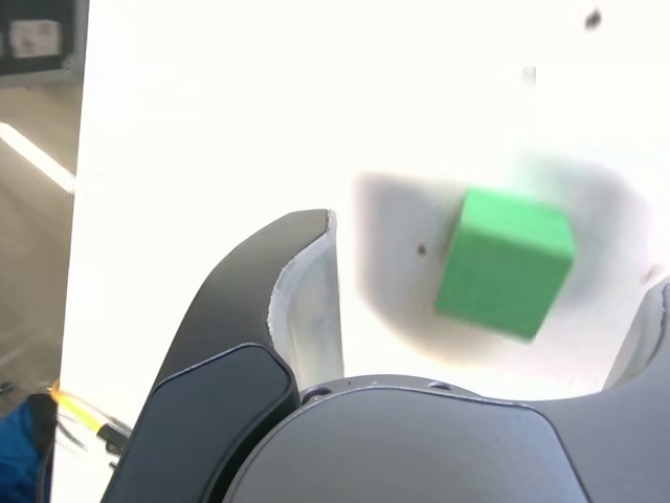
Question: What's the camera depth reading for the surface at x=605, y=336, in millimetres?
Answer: 185

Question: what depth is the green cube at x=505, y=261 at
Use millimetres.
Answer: 148

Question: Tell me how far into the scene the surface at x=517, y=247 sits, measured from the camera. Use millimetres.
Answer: 144

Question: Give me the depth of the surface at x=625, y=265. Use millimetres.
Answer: 168

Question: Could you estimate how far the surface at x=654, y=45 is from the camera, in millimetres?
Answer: 134

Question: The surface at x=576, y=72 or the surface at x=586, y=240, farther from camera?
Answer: surface at x=586, y=240

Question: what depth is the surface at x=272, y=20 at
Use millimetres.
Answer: 172

